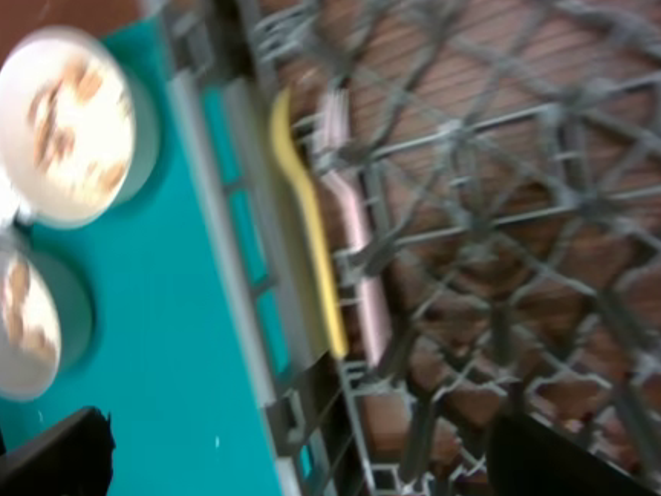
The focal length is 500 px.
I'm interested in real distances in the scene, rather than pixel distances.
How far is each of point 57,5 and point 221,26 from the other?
17.7cm

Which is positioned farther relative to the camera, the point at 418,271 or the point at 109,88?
the point at 109,88

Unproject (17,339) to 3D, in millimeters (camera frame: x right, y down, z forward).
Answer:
(-266, 77, 403)

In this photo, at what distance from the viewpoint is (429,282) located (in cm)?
29.8

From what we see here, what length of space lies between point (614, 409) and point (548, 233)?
9.8cm

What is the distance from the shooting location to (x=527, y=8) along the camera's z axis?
0.847 feet

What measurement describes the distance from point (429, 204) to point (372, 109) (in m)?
0.064

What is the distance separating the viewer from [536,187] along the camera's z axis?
0.269 m

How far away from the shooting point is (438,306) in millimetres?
301

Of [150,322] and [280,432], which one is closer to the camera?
[280,432]

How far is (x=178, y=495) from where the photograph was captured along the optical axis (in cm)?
39.6

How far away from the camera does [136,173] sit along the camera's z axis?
313 millimetres

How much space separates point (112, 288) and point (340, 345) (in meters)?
0.194

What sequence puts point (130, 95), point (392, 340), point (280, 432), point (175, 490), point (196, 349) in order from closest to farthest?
point (280, 432) < point (392, 340) < point (130, 95) < point (196, 349) < point (175, 490)

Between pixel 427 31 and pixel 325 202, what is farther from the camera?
pixel 325 202

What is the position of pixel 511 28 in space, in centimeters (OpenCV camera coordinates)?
(9.3, -11.4, 26.3)

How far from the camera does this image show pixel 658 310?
10.41 inches

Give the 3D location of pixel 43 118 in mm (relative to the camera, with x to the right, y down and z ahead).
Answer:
(-204, -92, 340)

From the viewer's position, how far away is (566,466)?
0.234 ft

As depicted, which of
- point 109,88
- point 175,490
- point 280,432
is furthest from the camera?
point 175,490

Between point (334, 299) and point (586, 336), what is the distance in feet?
0.456

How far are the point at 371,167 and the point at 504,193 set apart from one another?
0.243ft

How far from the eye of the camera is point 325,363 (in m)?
0.297
